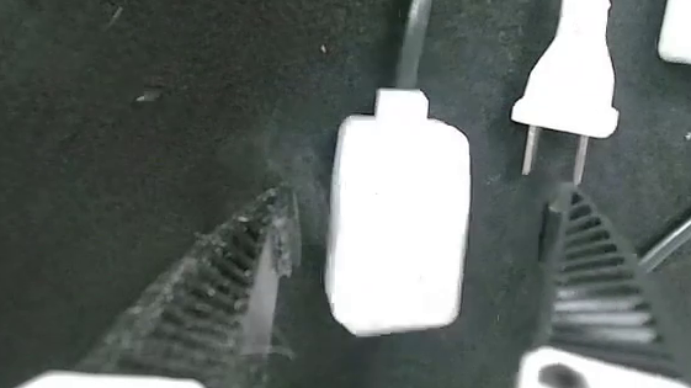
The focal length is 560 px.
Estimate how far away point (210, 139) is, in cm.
13.5
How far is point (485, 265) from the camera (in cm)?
15.9
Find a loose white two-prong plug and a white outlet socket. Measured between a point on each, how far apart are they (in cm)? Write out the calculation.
Loose white two-prong plug: pixel (569, 80), depth: about 13.6 cm
White outlet socket: pixel (399, 223), depth: about 12.2 cm
Offset in the image plane: about 5.3 cm
Depth offset = 13.6 - 12.2 = 1.4 cm
Total distance = sqrt(offset in the image plane^2 + depth offset^2) = sqrt(5.3^2 + 1.4^2) = 5.5 cm
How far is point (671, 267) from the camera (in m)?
0.173
